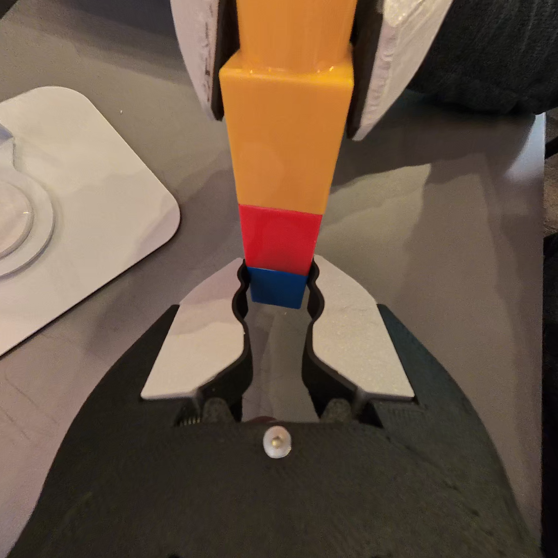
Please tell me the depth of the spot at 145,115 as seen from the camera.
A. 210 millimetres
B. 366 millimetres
A.
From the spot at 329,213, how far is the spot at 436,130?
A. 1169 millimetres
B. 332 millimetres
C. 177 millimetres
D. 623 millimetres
C.
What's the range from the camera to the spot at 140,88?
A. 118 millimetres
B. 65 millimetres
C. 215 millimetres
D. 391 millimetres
C.
